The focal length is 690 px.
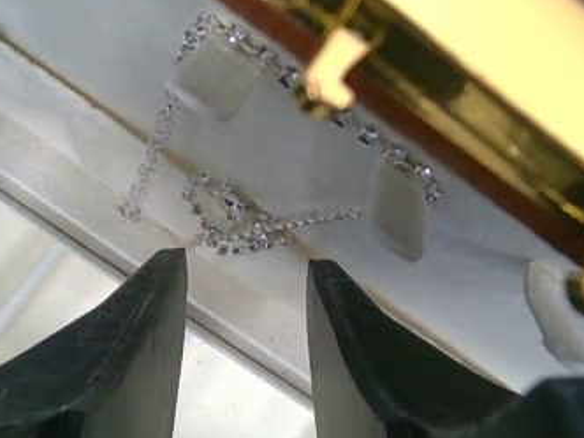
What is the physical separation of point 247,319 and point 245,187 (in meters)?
0.079

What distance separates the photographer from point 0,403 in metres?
0.070

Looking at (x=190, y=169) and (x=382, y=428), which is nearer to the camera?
(x=382, y=428)

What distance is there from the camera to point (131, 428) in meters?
0.087

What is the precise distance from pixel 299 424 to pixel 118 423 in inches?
8.01

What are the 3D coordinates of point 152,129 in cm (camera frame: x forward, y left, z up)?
(13.5, 2.8, 1.8)

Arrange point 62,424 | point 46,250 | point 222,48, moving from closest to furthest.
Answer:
1. point 62,424
2. point 222,48
3. point 46,250

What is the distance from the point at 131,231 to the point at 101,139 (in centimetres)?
4.6

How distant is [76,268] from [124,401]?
178 mm

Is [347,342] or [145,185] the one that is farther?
[145,185]

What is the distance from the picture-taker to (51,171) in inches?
7.63

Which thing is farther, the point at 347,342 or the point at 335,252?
the point at 335,252

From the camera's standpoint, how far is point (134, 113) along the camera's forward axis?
0.133 m

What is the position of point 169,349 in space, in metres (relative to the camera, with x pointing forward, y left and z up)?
(0.123, 0.022, -0.023)

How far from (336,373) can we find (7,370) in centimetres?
4.3

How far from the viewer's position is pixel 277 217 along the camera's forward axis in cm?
14.4

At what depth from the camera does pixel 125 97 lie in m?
0.128

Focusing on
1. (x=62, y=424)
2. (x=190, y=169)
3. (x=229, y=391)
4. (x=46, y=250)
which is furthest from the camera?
(x=229, y=391)

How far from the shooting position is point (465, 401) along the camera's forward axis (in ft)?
0.248

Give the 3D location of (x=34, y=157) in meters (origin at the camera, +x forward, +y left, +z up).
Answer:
(0.192, 0.074, 0.018)

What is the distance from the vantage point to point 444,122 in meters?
0.041

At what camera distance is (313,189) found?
119mm
